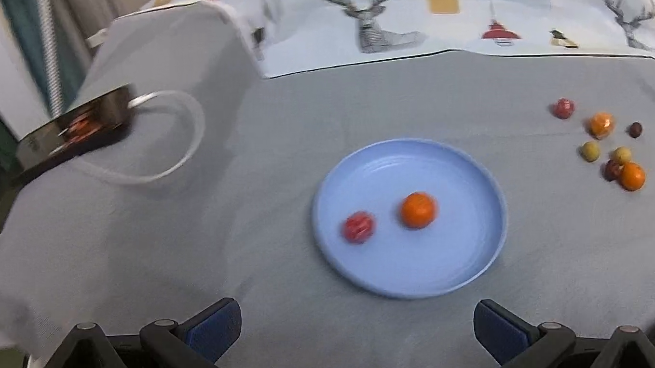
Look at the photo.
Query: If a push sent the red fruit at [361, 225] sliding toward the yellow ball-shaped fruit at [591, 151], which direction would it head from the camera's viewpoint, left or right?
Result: right
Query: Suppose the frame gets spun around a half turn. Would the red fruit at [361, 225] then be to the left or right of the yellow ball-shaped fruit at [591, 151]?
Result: right
